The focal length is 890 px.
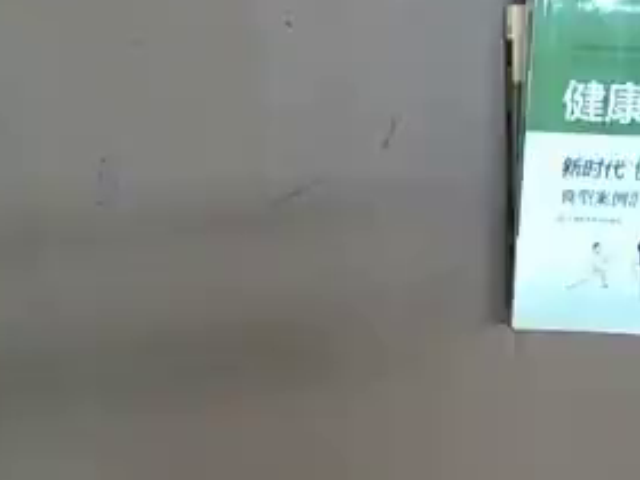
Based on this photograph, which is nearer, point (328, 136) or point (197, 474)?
point (328, 136)

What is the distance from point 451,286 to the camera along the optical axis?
603 millimetres

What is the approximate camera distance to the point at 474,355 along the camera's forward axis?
0.609 meters

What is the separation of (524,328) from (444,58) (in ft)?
0.605

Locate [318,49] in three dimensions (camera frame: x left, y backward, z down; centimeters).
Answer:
(0.0, -58.5, -12.7)

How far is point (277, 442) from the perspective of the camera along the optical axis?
0.632 m

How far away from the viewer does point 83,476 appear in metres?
0.648

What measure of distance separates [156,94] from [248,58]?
0.066 m

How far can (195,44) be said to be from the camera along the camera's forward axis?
59.1 cm

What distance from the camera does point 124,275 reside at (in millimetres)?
622

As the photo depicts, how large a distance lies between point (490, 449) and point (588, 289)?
140mm

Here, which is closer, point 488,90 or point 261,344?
point 488,90

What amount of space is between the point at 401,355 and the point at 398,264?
6.4 cm

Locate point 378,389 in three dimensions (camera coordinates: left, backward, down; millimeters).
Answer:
(-41, -619, 104)

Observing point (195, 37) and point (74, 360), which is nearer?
point (195, 37)

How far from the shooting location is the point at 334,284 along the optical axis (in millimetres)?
610

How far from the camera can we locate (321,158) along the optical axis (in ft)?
1.956

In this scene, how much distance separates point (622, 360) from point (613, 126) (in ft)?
0.552

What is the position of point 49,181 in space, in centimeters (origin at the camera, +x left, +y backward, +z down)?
(18.2, -61.5, -4.0)

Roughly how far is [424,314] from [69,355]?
248mm

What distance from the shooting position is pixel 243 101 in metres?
0.595
